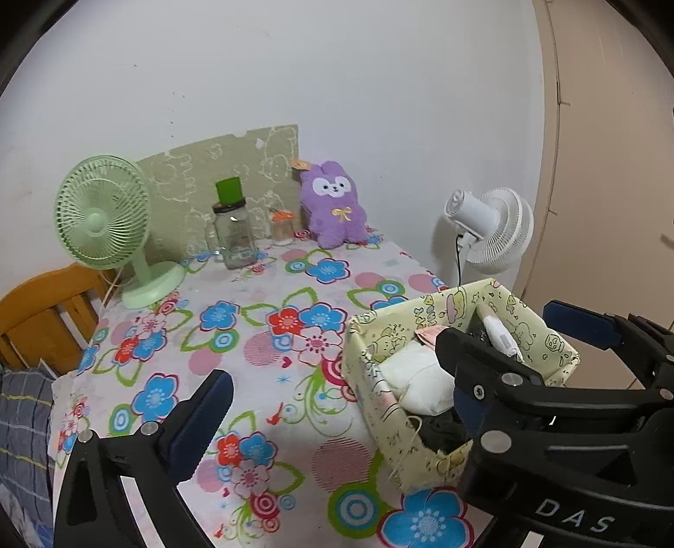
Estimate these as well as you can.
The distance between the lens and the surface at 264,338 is 36.3 cm.
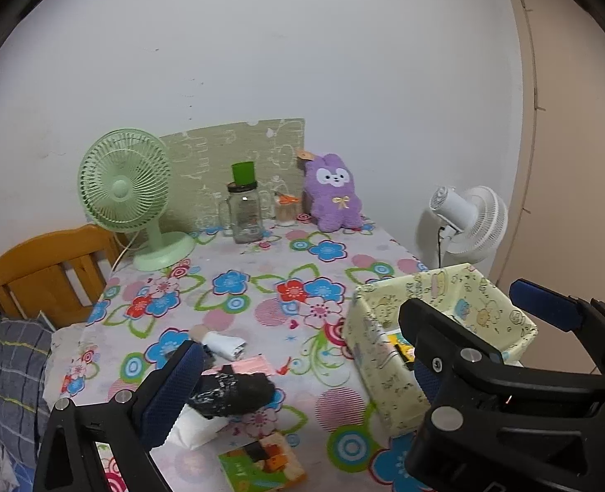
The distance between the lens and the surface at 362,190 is 78.6 cm.
